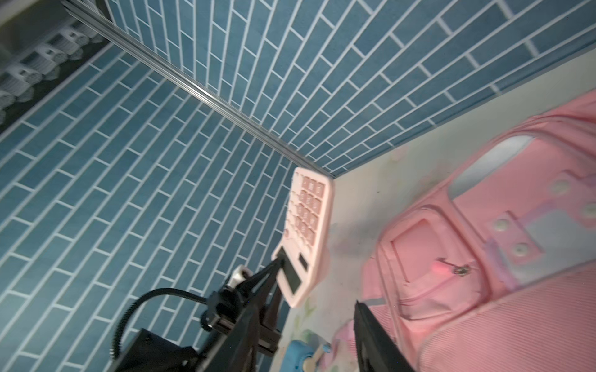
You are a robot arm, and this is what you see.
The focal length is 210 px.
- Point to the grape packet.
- Can't see any grape packet.
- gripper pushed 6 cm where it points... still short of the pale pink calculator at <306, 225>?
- Yep.
